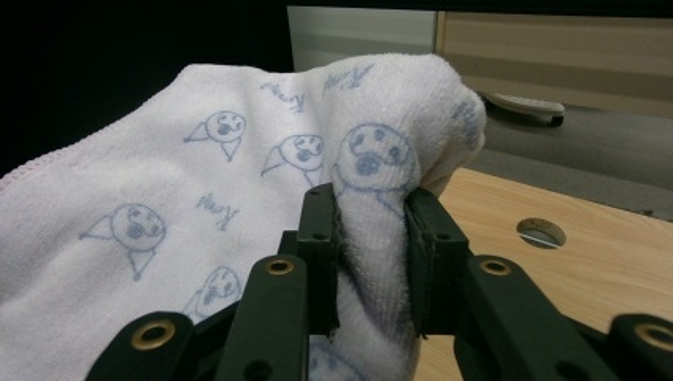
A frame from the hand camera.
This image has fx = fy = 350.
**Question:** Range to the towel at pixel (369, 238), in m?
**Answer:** The depth of the towel at pixel (369, 238) is 0.09 m.

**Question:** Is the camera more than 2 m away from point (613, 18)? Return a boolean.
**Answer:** False

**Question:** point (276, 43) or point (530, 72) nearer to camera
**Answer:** Of point (276, 43) and point (530, 72), the camera is closer to point (530, 72).

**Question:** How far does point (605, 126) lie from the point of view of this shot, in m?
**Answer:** The camera sees point (605, 126) at a depth of 1.64 m.

